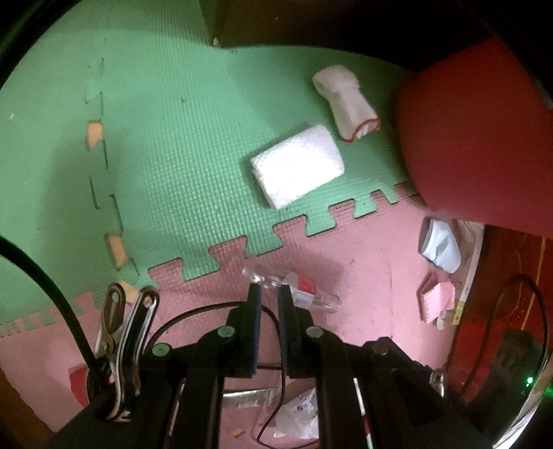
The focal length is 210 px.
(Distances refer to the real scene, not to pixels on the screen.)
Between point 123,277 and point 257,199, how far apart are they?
0.14 m

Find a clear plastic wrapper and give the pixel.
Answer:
[294,292]

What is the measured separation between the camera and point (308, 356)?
7.2 cm

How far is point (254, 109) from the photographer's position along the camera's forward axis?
0.556 feet

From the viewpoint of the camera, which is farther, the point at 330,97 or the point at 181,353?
the point at 330,97

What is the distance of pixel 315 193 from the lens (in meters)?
0.19

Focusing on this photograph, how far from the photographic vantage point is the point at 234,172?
173mm

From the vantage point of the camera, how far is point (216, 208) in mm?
173

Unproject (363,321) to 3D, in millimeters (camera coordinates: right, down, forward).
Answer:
(118, 109, 230)

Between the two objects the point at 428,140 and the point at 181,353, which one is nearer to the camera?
the point at 181,353

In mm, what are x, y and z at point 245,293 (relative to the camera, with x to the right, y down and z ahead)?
(-21, 54, 188)

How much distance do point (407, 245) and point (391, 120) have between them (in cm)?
16.4

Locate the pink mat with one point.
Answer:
(373,276)

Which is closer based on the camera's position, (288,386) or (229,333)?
(229,333)

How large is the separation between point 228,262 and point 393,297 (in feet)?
0.71

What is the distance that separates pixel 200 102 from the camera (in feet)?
0.51

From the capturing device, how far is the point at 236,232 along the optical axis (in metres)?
0.18

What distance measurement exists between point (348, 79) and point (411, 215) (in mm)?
183

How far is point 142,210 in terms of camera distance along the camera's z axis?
156 millimetres
